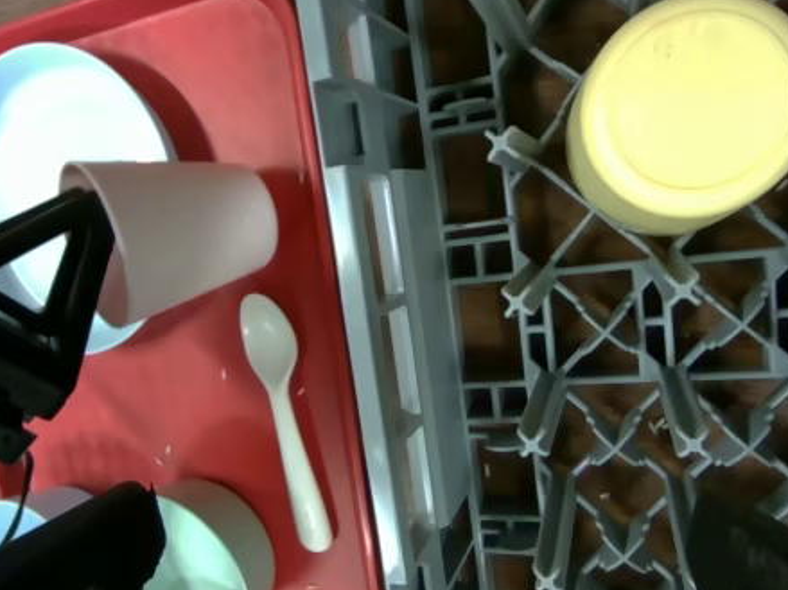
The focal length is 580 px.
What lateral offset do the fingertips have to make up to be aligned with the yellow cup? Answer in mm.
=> 69 right
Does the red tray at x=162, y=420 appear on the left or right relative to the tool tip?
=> left
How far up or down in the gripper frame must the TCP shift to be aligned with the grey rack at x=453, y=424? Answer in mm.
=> 97 down
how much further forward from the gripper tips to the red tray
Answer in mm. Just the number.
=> 233
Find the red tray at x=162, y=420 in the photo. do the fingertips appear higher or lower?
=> lower
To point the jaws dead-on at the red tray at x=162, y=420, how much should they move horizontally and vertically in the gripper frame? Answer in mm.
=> 165 left, 154 down
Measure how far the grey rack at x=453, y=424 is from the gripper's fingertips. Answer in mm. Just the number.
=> 184
